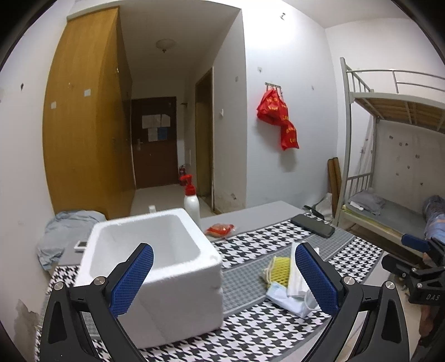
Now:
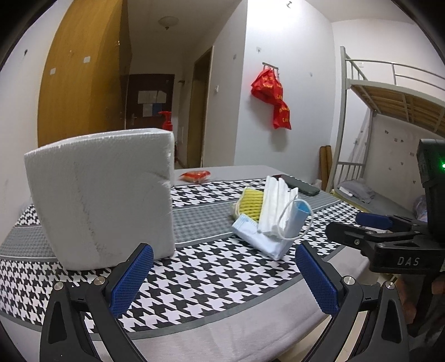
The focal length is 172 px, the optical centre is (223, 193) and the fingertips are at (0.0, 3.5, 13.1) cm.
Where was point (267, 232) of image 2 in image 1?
[295, 295]
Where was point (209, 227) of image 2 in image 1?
[245, 293]
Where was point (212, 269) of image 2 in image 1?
[254, 332]
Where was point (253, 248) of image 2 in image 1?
[283, 309]
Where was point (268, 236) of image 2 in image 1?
[295, 298]
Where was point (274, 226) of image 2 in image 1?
[300, 291]
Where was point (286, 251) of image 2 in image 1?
[309, 310]
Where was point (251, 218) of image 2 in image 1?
[281, 284]
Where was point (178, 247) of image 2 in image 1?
[224, 317]
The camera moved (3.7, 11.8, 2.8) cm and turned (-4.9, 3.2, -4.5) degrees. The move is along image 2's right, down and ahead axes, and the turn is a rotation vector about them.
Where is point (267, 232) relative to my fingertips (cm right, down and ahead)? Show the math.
Same point in image 1: (295, 295)
Lens distortion: too large to triangulate
Estimated depth ≈ 25.3 cm
Right of the camera ≈ 6.8 cm
Down from the camera ≈ 5.9 cm
Offset = (right, down, depth) - fingertips = (6.8, 5.9, 25.3) - (0.0, 3.5, 13.1) = (6.8, 2.4, 12.2) cm
Between the fingers? no
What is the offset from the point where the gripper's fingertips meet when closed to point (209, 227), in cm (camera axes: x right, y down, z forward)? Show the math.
Same point in image 1: (245, 293)
Lens distortion: too large to triangulate
Estimated depth ≈ 29.4 cm
Right of the camera ≈ -2.6 cm
Down from the camera ≈ 5.9 cm
Offset = (right, down, depth) - fingertips = (-2.6, 5.9, 29.4) - (0.0, 3.5, 13.1) = (-2.6, 2.4, 16.3) cm
Between the fingers? no
